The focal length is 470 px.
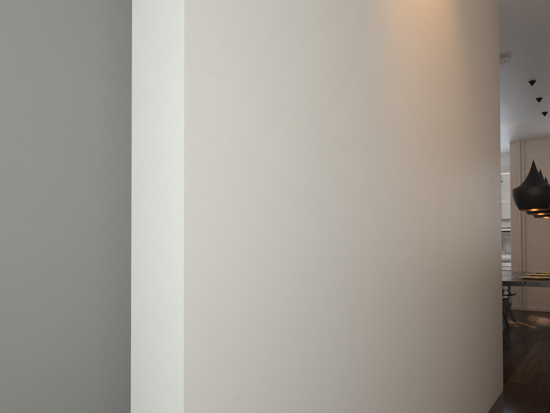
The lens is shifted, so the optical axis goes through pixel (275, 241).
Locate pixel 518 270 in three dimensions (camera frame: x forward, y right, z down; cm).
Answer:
(785, 402, 47)

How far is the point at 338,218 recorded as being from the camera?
1.26 m

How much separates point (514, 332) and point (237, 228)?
571cm

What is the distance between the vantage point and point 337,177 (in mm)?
1258

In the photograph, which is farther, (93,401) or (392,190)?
(93,401)

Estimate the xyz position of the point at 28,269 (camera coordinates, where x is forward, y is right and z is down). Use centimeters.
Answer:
(159, -82, 9)

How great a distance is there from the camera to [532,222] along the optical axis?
7.74 meters

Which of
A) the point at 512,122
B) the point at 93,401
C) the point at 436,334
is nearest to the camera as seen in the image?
the point at 93,401

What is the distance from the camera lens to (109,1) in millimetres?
1867

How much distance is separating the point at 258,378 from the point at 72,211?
43.6 inches

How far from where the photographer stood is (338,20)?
4.18 feet

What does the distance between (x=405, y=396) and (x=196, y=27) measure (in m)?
1.39

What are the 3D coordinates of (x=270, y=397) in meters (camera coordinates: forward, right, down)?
(1.00, -0.01, 0.33)

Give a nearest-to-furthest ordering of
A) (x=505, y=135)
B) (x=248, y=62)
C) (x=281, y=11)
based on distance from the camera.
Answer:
(x=248, y=62) < (x=281, y=11) < (x=505, y=135)

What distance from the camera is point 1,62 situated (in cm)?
153

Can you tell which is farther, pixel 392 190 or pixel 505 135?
pixel 505 135

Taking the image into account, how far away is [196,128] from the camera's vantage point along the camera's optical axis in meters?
0.82

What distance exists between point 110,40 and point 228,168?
1.30 meters

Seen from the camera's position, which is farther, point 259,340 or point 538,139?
point 538,139

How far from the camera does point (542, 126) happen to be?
22.7 feet

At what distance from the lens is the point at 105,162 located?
1.84 meters

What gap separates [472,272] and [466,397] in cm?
65

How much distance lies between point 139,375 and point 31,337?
0.94 m
